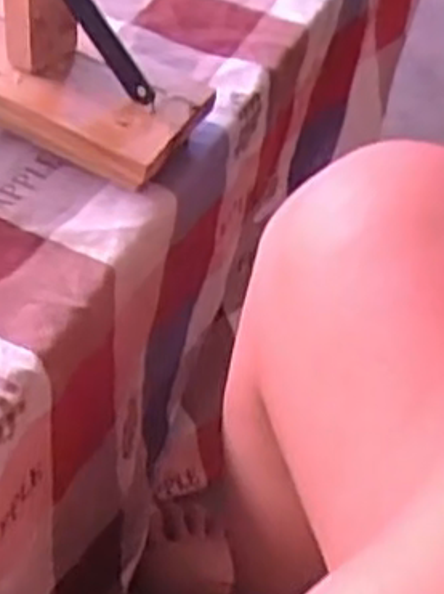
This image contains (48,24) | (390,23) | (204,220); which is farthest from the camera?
(390,23)

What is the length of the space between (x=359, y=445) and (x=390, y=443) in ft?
0.043

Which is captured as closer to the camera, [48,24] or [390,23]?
[48,24]

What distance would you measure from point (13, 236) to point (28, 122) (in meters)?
0.077

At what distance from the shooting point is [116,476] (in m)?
0.627

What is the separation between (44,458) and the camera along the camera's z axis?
0.509m

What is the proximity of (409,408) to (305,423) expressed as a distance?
0.048m

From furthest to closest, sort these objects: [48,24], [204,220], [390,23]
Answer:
[390,23], [204,220], [48,24]

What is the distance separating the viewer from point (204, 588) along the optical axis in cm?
72.7

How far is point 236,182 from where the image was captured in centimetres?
68.8

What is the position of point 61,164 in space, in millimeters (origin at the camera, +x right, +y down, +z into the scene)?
(-91, -75, 579)

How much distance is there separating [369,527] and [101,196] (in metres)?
0.255

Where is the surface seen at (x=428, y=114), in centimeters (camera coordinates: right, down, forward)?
(27.3, -24.2, 141.5)

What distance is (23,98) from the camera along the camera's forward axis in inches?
22.42

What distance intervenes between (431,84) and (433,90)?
16 mm

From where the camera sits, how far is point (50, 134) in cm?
56.6

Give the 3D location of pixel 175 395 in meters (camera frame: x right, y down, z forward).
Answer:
(-0.038, 0.080, 0.829)

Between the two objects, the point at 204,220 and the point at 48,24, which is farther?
the point at 204,220

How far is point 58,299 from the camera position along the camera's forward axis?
1.638 ft

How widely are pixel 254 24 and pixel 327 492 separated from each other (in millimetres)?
414

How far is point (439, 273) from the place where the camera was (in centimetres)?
39.0

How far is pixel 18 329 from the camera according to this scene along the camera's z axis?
0.483 meters
